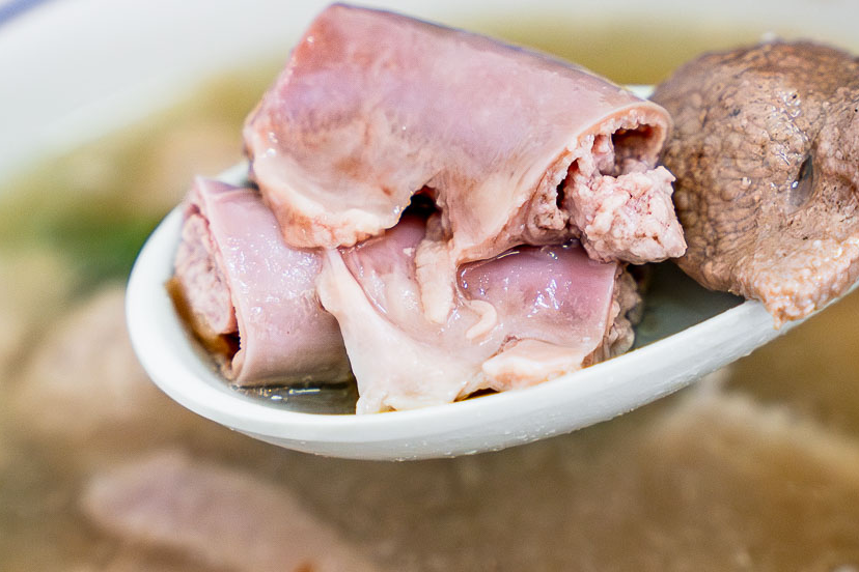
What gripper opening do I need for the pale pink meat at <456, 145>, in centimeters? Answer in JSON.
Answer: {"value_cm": 2.4}
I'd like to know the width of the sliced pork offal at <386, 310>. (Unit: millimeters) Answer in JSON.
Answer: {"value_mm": 17}
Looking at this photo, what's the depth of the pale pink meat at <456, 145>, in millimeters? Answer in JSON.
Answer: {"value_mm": 122}
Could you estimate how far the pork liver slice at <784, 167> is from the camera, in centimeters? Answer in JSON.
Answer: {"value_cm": 12.4}
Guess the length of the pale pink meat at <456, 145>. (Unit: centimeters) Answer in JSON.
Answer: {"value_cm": 3.6}
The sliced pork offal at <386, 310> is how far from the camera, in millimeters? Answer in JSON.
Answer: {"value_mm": 123}
